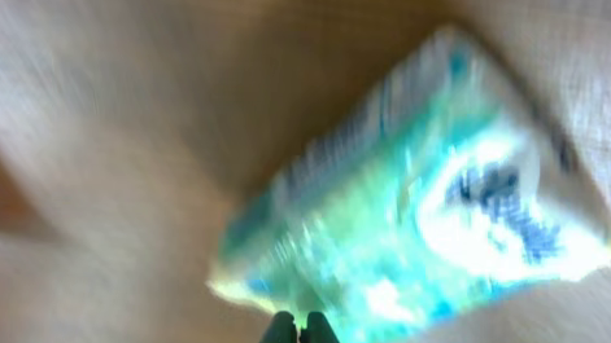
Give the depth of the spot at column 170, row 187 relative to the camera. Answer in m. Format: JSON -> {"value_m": 0.118}
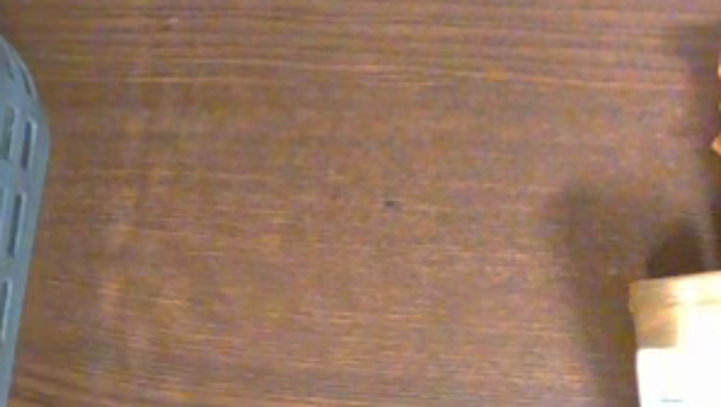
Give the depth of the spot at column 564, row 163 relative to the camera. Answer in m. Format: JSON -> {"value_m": 0.361}
